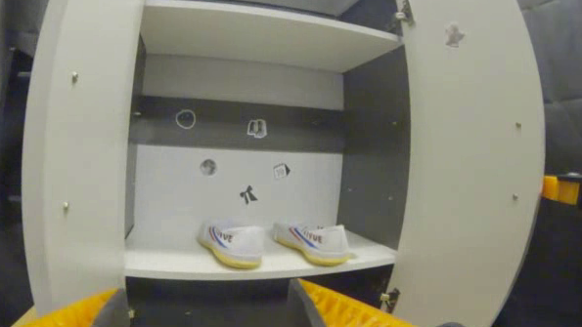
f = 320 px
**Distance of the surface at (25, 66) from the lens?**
27.3in

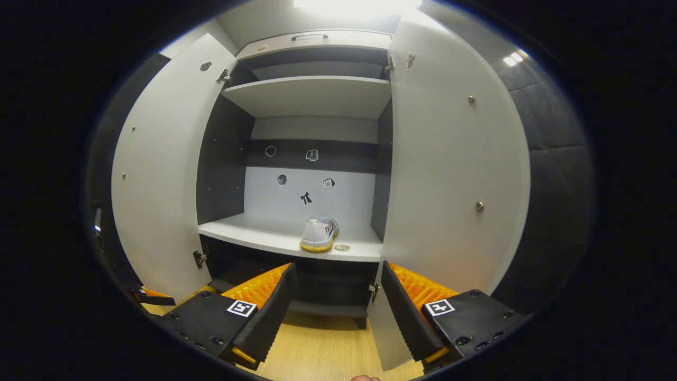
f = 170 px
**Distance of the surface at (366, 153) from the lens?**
23.0in

